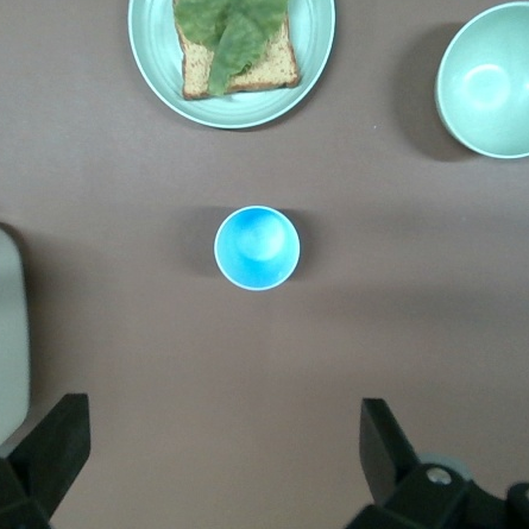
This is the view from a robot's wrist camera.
[request] How far apart sideways are the gripper tips and the green plate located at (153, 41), and in what direction? Measure in mm. Digits only. Use signs: + is right.
[reply] -91
[request] If I want the fingers aimed exactly at the pale green bowl located at (514, 82), how do I shift them without going forward? Measure in mm. Digits only. Positive means right and up.
[reply] (265, 200)
[request] Along the gripper's pointing direction, how far is the fingertip plane from the pale green bowl located at (514, 82)? Measure in mm. Digits only.
[reply] 304
[request] How much more must the gripper move forward for its fingers to be level with the green plate? Measure in mm. Digits only.
[reply] 315
